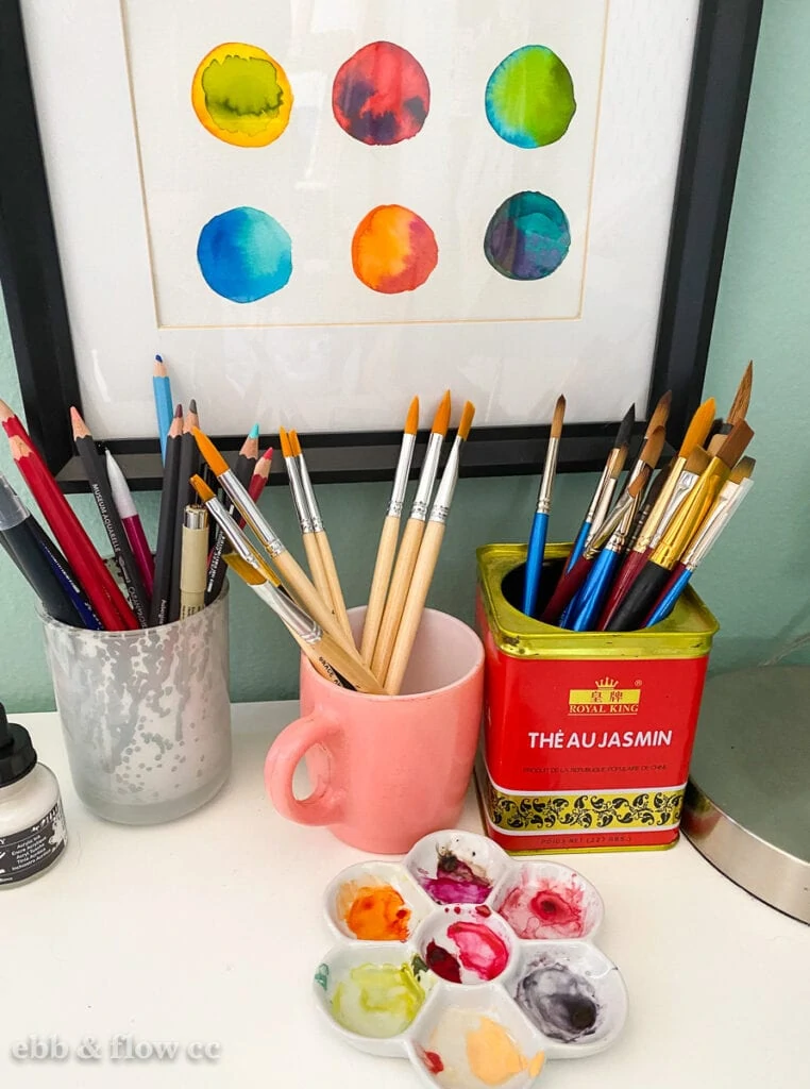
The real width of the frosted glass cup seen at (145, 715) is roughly 0.087 meters.
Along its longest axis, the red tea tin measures 0.138 meters.
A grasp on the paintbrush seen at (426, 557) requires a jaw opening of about 0.008 meters.
